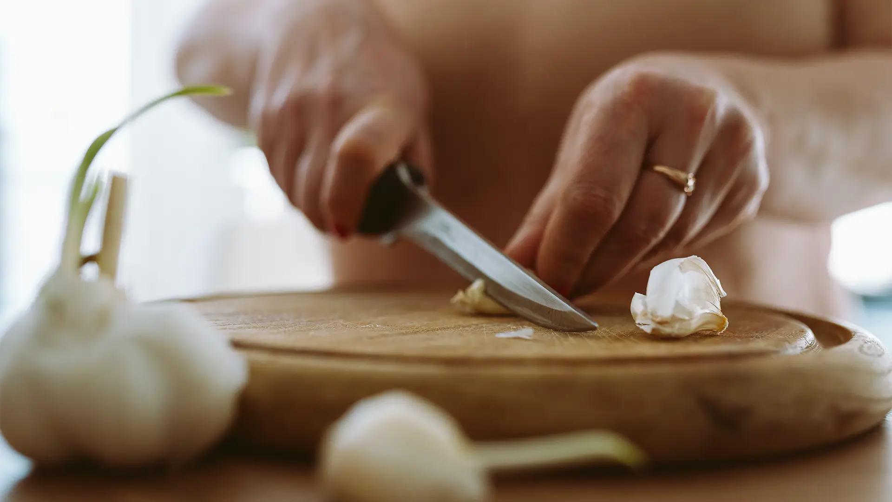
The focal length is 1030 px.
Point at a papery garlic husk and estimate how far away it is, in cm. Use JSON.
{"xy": [680, 299], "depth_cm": 34.6}
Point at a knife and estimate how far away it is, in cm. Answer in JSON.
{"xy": [460, 249], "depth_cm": 44.5}
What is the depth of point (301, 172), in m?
0.538
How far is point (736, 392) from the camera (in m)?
0.296
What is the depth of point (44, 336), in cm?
28.2
